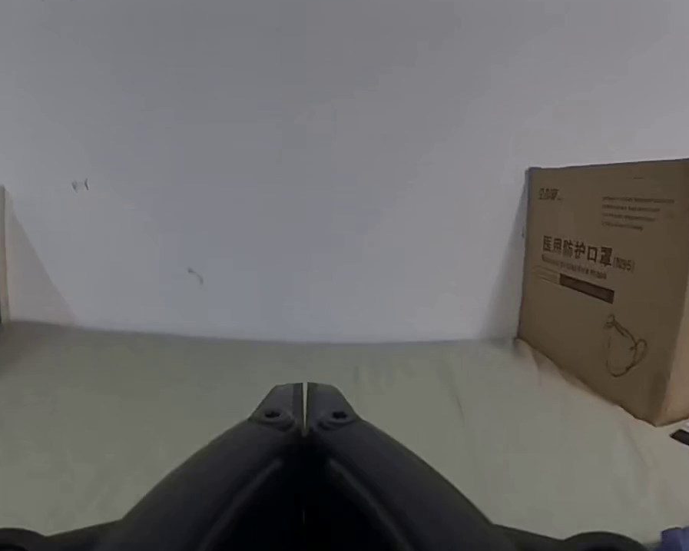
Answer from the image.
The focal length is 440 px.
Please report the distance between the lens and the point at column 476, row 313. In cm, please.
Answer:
From the viewpoint of this photo, the point at column 476, row 313 is 125 cm away.
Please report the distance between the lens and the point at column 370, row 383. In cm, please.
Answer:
From the viewpoint of this photo, the point at column 370, row 383 is 92 cm away.
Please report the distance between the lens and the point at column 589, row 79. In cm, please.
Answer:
From the viewpoint of this photo, the point at column 589, row 79 is 117 cm away.
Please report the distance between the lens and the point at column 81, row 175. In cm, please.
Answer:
From the viewpoint of this photo, the point at column 81, row 175 is 101 cm away.
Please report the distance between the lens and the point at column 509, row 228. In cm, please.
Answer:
From the viewpoint of this photo, the point at column 509, row 228 is 122 cm away.
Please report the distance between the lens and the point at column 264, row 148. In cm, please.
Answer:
From the viewpoint of this photo, the point at column 264, row 148 is 107 cm away.
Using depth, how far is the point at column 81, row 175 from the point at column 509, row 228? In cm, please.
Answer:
The point at column 509, row 228 lies at a distance from the point at column 81, row 175 of about 122 cm.
